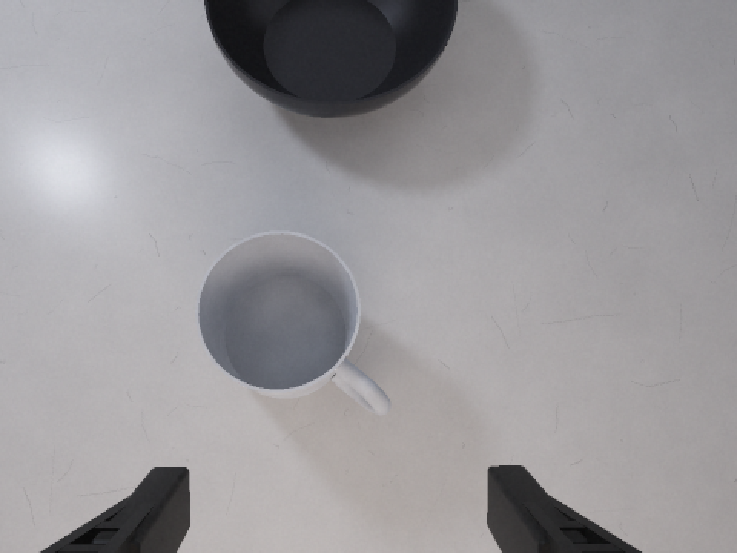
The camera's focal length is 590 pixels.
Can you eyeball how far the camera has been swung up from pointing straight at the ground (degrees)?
16 deg.
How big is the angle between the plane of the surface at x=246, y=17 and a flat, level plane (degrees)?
45 deg.
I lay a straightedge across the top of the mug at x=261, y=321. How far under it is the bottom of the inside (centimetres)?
8 cm.
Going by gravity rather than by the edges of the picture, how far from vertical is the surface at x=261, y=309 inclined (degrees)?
90 deg.
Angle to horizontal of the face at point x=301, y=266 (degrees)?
88 deg.
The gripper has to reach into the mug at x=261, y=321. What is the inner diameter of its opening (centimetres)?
8 cm.
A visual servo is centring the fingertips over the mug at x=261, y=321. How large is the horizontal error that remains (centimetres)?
8 cm.
